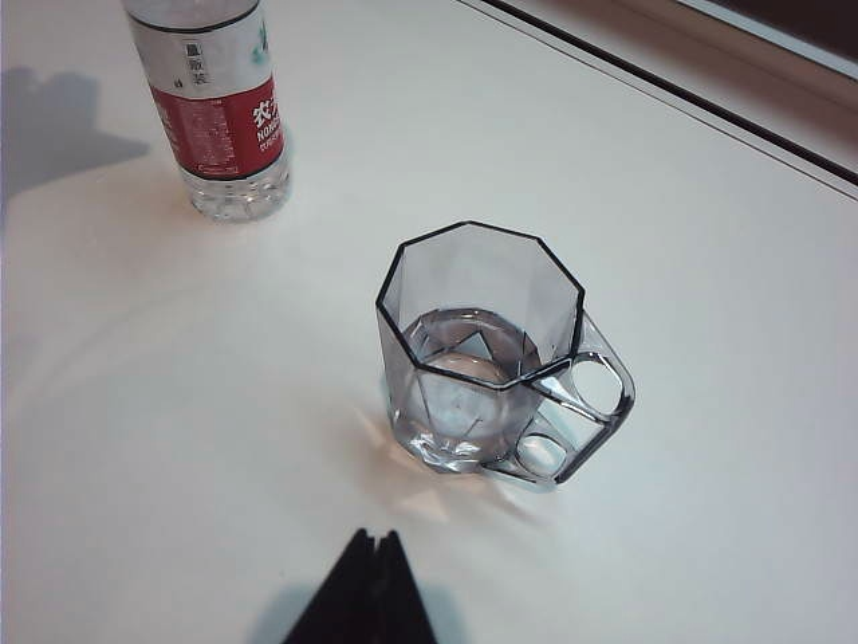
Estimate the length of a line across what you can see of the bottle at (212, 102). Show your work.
Actual span ≈ 6.0 cm
Endpoints: (160, 118), (272, 85)
Span in pixels = √((272 - 160)² + (118 - 85)²) = 117 px
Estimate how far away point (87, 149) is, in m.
0.40
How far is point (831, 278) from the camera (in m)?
0.39
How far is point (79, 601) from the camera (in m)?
0.25
